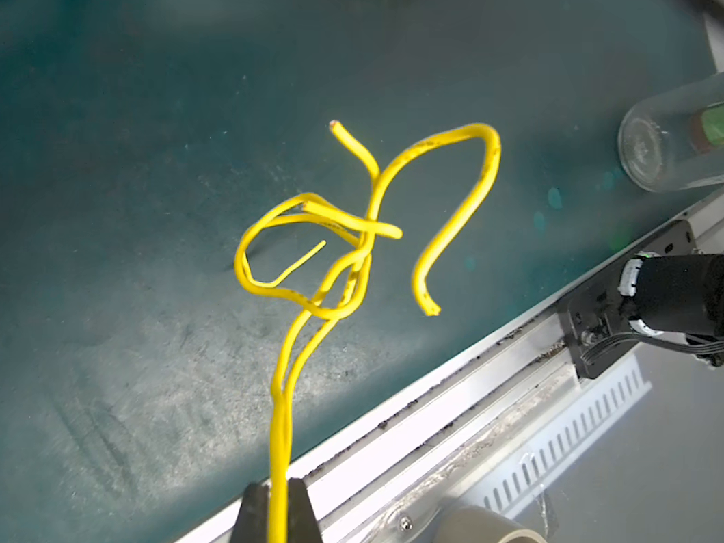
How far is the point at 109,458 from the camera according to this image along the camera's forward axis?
235 millimetres

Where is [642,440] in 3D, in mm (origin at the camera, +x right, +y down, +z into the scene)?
(249, 144, 495)

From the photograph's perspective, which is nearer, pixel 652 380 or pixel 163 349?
pixel 163 349

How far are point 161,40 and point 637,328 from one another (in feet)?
1.475

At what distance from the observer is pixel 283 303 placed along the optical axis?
0.970ft

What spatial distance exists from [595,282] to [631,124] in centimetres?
14.7

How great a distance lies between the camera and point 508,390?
40.4cm

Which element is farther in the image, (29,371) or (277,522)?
(29,371)

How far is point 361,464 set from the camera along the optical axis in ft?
1.074

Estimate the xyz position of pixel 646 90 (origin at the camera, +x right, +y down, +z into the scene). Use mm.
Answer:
(274, -170, 521)

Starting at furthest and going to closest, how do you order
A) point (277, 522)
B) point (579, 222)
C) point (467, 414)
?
point (579, 222)
point (467, 414)
point (277, 522)

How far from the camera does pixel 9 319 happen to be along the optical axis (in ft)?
0.683

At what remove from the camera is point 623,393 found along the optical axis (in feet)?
1.576

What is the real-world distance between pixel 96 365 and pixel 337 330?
0.506ft

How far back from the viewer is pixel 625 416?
481 millimetres

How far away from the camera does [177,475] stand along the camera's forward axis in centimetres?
25.6

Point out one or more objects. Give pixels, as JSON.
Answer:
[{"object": "glass jar", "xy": [684, 140]}]

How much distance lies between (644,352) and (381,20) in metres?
0.378
